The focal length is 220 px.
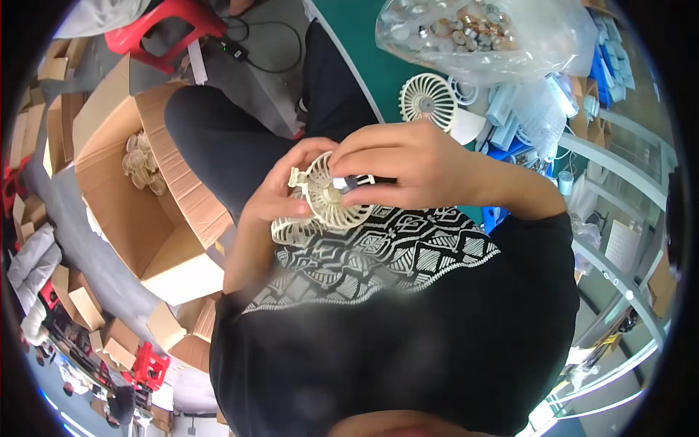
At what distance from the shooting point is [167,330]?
2.404ft

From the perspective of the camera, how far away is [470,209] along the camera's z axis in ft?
1.282

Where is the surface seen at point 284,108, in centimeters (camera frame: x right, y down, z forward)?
(-24.5, -48.2, 83.8)

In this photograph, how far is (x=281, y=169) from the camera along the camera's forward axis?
256 mm

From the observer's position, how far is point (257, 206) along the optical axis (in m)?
0.280

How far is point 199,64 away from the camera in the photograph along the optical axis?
577 mm

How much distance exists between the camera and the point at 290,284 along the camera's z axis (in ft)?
0.920

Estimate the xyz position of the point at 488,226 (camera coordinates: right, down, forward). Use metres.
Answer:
(0.303, 0.009, 0.392)

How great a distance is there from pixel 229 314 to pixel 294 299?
101 mm

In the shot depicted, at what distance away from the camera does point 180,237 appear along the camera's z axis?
2.968ft

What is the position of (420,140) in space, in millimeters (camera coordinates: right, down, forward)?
(57, -60, 149)

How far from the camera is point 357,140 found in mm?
174

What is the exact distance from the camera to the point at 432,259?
0.240 metres
